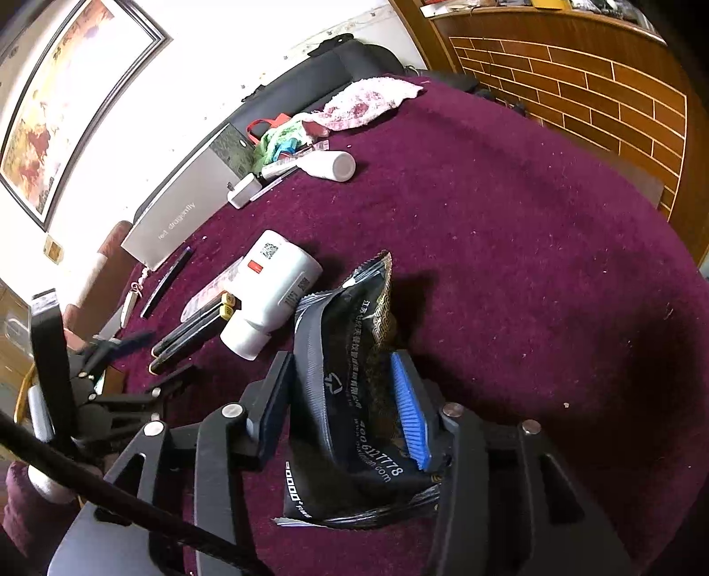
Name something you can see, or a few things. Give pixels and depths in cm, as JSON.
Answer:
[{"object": "black foil pouch", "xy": [355, 381], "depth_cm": 10.3}]

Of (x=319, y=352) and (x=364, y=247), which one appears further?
(x=364, y=247)

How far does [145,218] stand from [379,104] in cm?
41.1

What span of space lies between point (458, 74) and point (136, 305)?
4.155ft

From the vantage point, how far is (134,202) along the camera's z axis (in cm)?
140.0

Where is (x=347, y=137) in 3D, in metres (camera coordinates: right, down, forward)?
(0.008, -0.192, 0.303)

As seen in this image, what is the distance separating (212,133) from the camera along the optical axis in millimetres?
1160

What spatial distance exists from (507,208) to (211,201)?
41.2cm

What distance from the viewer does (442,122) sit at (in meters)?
0.215

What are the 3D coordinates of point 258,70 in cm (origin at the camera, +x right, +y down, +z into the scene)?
(-44.7, -119.6, 107.1)

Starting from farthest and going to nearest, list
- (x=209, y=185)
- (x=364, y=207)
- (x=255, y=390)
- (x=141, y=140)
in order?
(x=141, y=140) → (x=209, y=185) → (x=364, y=207) → (x=255, y=390)

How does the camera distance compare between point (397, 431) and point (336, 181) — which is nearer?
point (397, 431)

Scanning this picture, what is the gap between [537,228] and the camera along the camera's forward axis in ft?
0.382

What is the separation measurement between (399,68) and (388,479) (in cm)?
150.3

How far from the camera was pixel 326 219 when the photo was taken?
0.222m

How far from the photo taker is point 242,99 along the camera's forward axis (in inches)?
45.08

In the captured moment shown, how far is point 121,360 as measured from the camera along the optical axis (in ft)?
1.131

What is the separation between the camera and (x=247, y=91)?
45.07 inches
